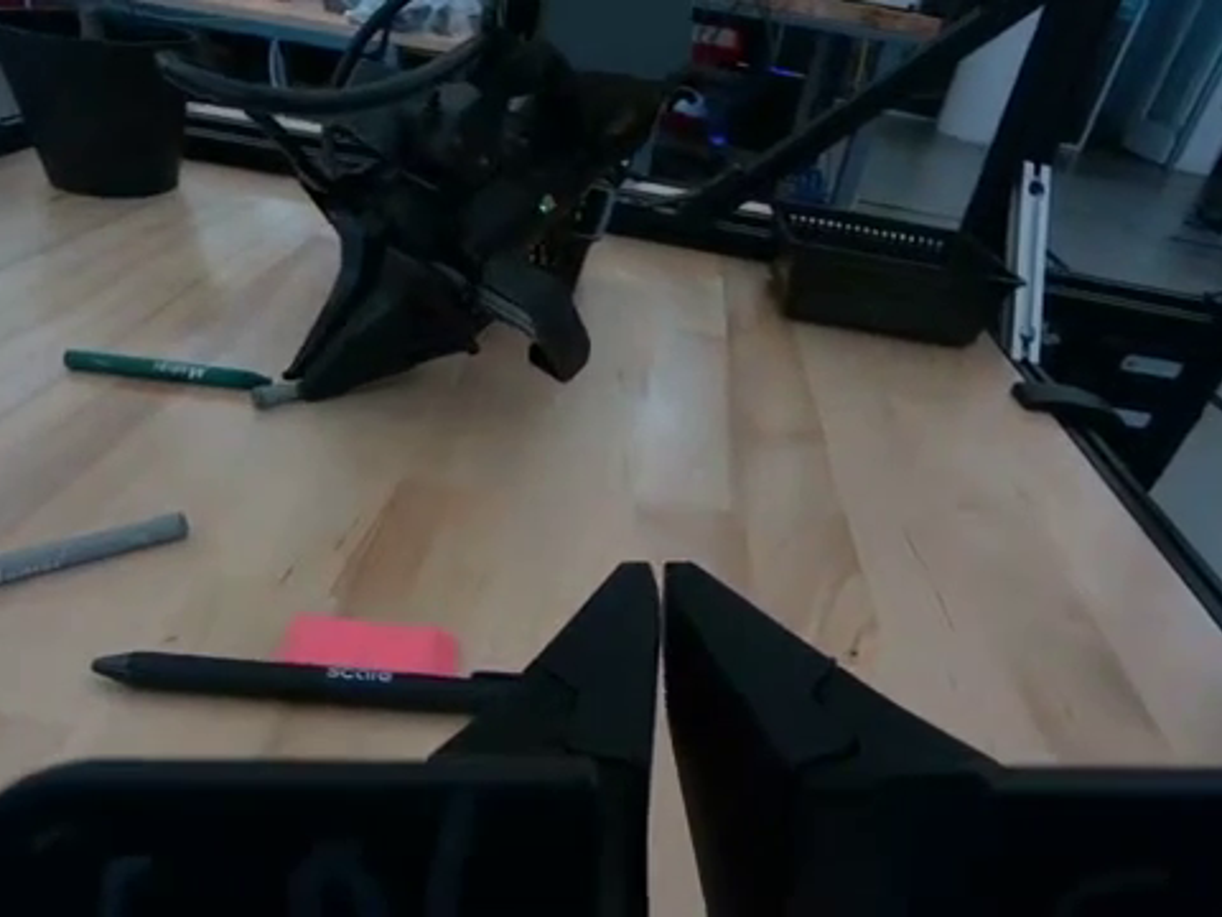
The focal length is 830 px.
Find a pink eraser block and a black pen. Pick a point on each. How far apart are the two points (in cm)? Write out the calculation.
Pink eraser block: at (327, 640), depth: about 24.6 cm
Black pen: at (174, 673), depth: about 22.7 cm
Difference in the image plane: about 3.7 cm
Depth difference = 24.6 - 22.7 = 1.9 cm
Straight-line distance = sqrt(difference in the image plane^2 + depth difference^2) = sqrt(3.7^2 + 1.9^2) = 4.2 cm
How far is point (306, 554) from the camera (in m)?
0.287
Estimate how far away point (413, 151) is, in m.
0.347
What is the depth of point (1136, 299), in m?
0.659
